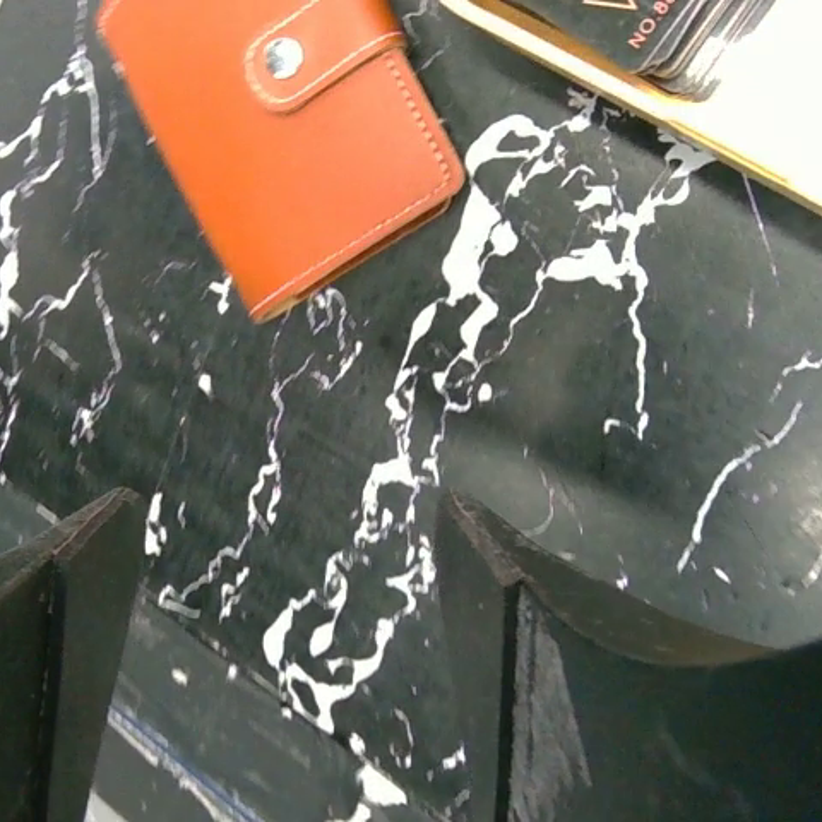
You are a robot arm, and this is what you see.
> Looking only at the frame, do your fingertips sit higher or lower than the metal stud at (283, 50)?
In the frame, the fingertips appear lower than the metal stud at (283, 50).
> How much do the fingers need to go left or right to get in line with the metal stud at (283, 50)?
For the metal stud at (283, 50): 0.1 cm to the left.
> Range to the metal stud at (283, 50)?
19.1 cm from the camera.
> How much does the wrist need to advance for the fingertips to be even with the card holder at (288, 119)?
10.7 cm forward.
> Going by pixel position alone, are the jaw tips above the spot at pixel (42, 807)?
Yes.
